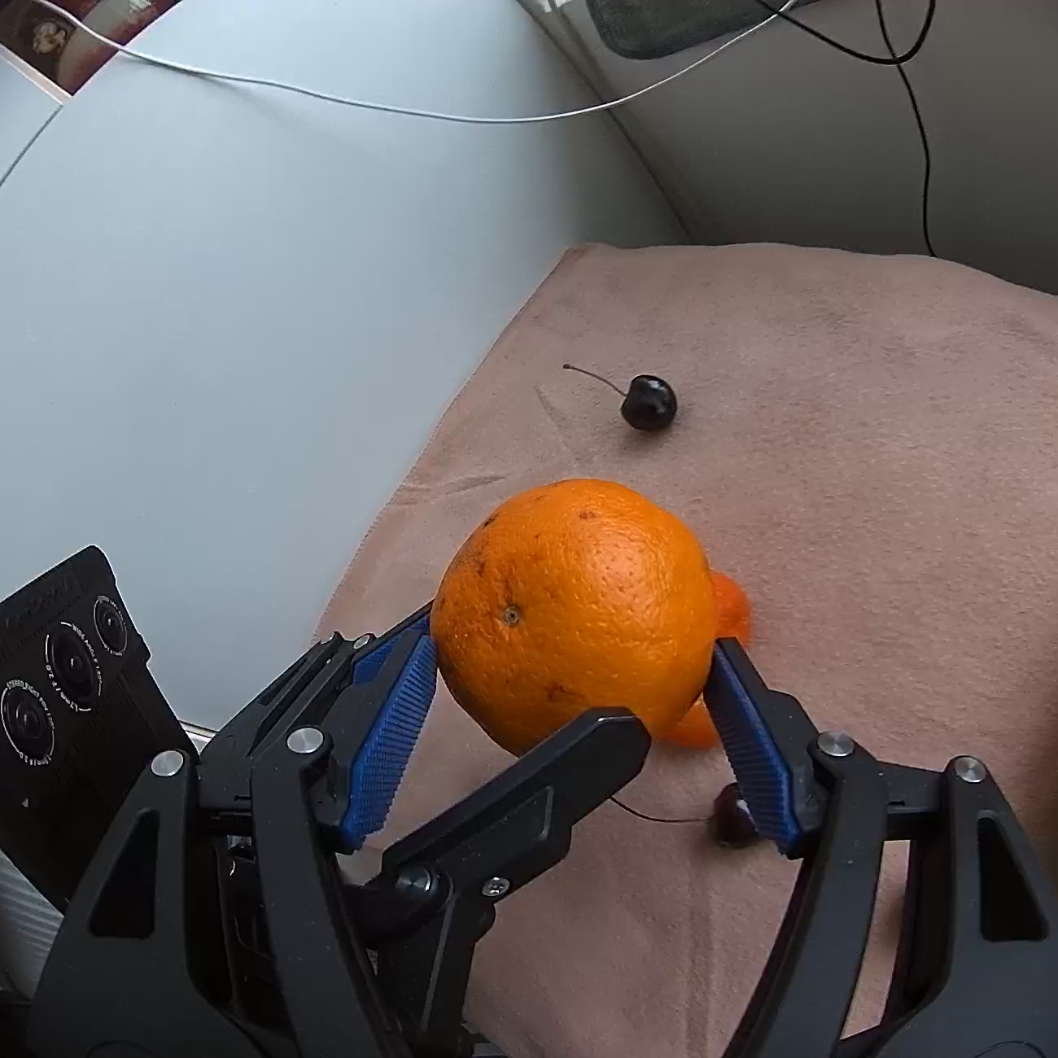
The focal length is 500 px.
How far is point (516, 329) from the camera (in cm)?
36.3
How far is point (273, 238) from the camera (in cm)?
23.0
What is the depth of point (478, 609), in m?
0.110
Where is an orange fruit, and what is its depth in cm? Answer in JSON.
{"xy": [575, 604], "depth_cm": 10.3}
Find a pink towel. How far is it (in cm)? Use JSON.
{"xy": [919, 456], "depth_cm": 16.2}
